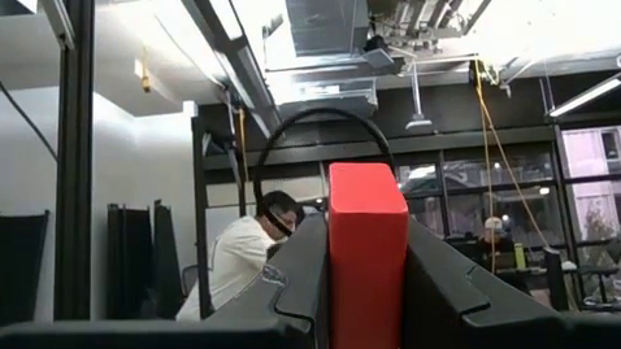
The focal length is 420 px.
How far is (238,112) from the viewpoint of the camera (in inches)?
191.47

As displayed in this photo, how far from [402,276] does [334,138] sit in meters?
5.461

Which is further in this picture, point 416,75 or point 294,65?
point 416,75

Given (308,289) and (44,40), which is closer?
(308,289)

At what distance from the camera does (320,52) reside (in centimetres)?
338.7

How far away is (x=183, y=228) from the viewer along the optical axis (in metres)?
4.767

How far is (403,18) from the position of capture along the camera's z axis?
3523mm

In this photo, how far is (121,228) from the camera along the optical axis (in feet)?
14.482

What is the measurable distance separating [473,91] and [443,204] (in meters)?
1.451

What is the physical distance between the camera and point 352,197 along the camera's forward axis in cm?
8.5

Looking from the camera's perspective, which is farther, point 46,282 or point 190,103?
point 190,103

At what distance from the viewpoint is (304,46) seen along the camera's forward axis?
3297 millimetres

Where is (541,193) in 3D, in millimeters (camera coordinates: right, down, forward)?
(2699, 228, 4840)

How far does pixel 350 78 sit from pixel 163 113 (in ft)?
7.754

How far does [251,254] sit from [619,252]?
459.1 centimetres

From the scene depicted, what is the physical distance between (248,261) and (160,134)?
336.3cm

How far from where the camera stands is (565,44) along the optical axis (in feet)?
13.593

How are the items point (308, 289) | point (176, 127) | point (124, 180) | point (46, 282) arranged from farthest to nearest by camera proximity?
point (176, 127)
point (124, 180)
point (46, 282)
point (308, 289)

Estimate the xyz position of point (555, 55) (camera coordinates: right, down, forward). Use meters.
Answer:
(2.609, -1.272, 4.349)

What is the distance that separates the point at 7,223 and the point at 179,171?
5.533ft

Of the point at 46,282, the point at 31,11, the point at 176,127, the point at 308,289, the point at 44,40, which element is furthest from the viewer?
the point at 176,127

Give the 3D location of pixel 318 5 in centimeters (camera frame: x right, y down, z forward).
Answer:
(5.8, -112.7, 278.3)

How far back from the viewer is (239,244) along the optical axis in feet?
6.773
